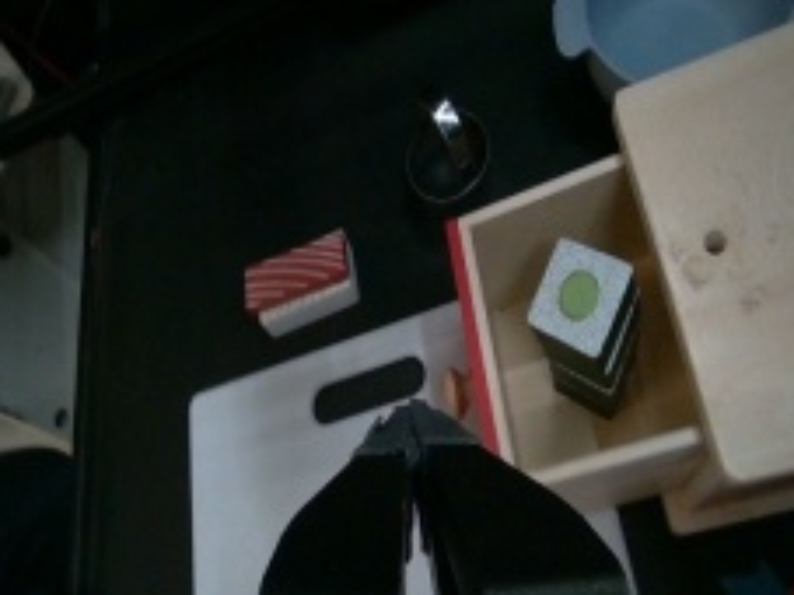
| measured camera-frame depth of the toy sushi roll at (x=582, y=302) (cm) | 26 |
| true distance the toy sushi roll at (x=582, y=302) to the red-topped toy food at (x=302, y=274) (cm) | 20 |
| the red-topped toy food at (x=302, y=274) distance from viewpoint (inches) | 15 |
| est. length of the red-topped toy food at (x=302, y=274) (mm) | 81 |
